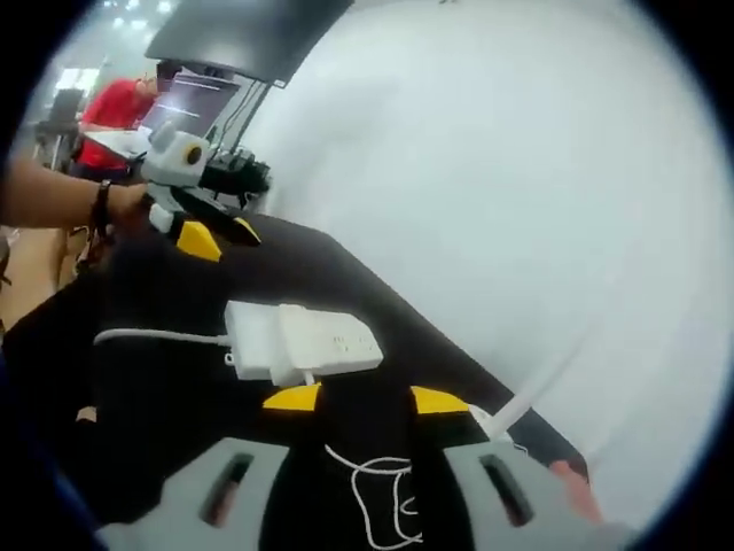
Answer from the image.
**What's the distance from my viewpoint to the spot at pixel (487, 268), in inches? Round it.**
Roughly 23 in.

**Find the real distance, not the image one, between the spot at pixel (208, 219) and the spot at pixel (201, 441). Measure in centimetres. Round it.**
I'd say 25 cm.

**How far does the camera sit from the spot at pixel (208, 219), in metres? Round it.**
It's 0.25 m away.

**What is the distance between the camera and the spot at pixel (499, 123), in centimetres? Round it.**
That's 57 cm.

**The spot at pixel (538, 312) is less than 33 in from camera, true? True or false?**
True

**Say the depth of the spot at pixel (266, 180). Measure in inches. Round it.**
The depth is 52 in.

